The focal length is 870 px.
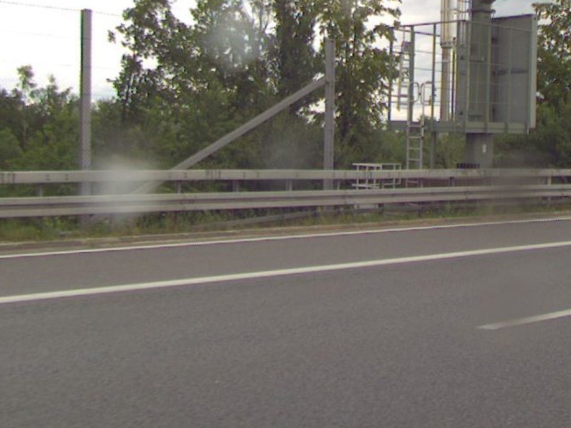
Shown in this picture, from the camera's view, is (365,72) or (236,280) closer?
(236,280)

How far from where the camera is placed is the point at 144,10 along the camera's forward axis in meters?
33.4

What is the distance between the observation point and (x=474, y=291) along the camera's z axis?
9.50 meters

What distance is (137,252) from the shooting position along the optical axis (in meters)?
13.1

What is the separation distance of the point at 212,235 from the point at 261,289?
6.12 metres

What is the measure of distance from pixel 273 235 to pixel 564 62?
123 ft

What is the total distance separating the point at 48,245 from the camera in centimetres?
1401

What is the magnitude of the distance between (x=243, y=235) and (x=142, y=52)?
2067 cm

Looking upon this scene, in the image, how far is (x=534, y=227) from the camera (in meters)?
17.7

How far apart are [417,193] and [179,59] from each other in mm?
17562

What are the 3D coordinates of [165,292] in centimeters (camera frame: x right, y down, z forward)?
(-126, 79, 934)

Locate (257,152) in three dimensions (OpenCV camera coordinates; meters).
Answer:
(-0.97, -2.08, 30.75)

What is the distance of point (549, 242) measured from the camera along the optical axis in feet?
47.8

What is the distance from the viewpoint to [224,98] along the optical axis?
32.3 m

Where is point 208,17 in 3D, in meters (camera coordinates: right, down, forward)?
(-3.49, -8.73, 39.75)

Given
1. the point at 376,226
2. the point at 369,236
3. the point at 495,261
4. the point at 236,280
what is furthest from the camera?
the point at 376,226

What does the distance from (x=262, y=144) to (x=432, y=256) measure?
62.9 ft

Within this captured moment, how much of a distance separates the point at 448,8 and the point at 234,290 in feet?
52.1

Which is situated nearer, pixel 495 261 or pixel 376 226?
pixel 495 261

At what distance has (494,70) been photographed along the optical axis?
78.0 ft

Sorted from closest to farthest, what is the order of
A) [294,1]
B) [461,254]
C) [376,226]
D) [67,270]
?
[67,270] < [461,254] < [376,226] < [294,1]

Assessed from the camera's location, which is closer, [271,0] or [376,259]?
[376,259]

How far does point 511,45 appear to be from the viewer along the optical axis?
2230cm
